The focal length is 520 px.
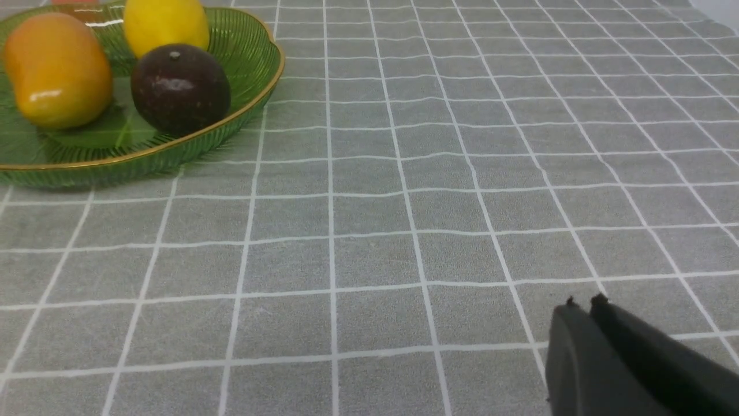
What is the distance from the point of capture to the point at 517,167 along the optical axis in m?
0.355

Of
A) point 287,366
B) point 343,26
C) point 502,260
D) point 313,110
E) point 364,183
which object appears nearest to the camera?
point 287,366

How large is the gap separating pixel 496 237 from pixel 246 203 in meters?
0.151

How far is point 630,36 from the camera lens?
0.516 metres

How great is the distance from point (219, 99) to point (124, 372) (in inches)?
7.49

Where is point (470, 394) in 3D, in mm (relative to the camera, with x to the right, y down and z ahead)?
(40, 78, 232)

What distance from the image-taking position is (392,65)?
0.455 m

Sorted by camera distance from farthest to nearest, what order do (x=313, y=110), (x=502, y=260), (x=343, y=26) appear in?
(x=343, y=26), (x=313, y=110), (x=502, y=260)

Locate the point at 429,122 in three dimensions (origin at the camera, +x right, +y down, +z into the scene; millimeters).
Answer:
(37, -72, 393)

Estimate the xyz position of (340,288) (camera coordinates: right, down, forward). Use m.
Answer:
(-0.021, 0.037, 0.273)

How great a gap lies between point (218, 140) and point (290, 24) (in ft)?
0.722

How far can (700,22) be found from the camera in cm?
54.6

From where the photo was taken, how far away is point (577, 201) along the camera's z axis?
331 mm

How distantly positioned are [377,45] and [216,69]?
0.178 metres

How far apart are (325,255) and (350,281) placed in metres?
0.024

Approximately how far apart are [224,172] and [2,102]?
7.47 inches

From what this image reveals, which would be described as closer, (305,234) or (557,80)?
(305,234)

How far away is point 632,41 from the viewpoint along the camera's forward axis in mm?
507

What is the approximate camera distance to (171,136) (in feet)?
1.199

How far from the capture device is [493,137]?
379 millimetres

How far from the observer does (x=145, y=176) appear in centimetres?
33.4

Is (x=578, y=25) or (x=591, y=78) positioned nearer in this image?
(x=591, y=78)
